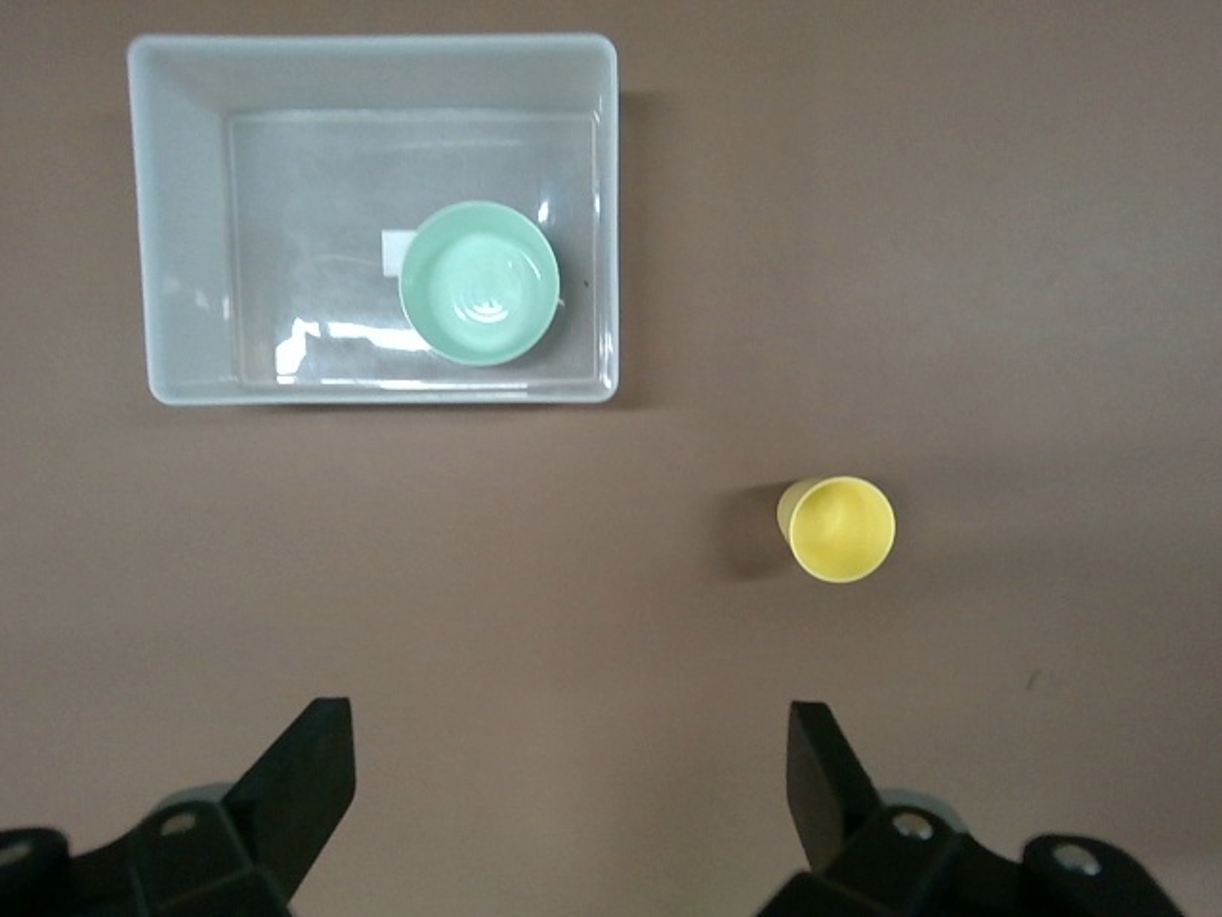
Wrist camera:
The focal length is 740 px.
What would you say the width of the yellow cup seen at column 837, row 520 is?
8.1cm
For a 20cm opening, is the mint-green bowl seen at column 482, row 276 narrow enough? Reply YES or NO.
YES
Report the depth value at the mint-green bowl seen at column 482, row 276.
59.3cm
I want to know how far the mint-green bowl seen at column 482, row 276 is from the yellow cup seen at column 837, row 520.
34.1cm
